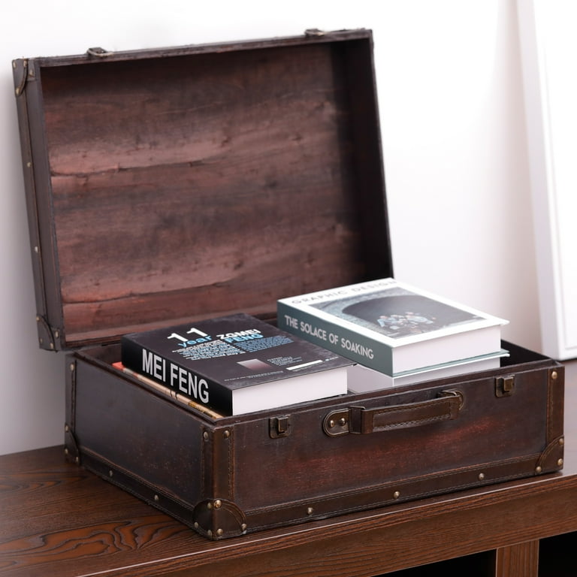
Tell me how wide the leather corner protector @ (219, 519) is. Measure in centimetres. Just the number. 6
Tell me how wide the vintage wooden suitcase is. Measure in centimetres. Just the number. 54
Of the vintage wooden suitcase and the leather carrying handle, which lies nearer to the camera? leather carrying handle
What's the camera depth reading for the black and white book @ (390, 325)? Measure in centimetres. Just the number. 201
